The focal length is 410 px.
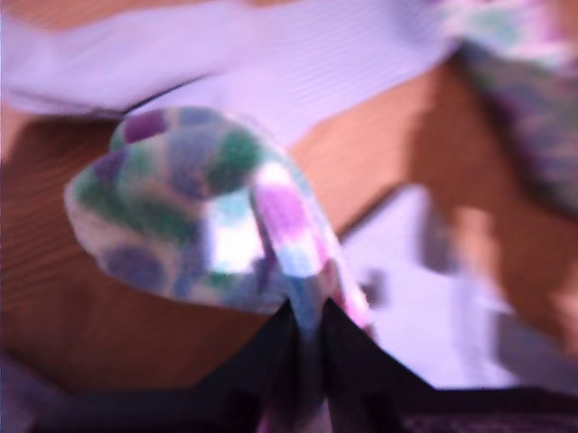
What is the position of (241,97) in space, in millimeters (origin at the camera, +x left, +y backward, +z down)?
(26, -201, -61)

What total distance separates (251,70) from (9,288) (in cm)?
14.6

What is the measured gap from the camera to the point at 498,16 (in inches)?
9.62

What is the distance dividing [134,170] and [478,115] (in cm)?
20.6

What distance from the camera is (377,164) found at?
0.226m

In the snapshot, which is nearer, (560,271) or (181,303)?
(181,303)

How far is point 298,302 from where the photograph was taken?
10.3 centimetres

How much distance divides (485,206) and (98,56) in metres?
0.211

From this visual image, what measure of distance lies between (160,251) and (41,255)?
73 millimetres

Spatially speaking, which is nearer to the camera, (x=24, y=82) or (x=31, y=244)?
(x=24, y=82)

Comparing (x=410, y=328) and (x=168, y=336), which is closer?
(x=168, y=336)

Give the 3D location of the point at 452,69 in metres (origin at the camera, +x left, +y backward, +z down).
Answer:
(-0.096, -0.249, -0.092)

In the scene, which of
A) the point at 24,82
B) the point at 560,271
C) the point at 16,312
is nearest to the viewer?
the point at 24,82

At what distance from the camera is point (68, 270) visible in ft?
0.589

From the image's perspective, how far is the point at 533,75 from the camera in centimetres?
24.5

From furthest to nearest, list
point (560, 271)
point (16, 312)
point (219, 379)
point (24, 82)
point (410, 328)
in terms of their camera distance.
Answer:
1. point (560, 271)
2. point (410, 328)
3. point (16, 312)
4. point (24, 82)
5. point (219, 379)

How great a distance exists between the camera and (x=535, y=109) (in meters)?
0.237

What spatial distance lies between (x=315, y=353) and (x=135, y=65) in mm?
137

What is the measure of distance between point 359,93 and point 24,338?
20.0cm

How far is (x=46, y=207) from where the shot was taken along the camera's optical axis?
182 mm

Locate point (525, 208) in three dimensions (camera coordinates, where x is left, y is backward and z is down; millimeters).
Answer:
(-137, -245, -8)

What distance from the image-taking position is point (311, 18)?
227 mm

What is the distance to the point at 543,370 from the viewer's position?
22.3 cm
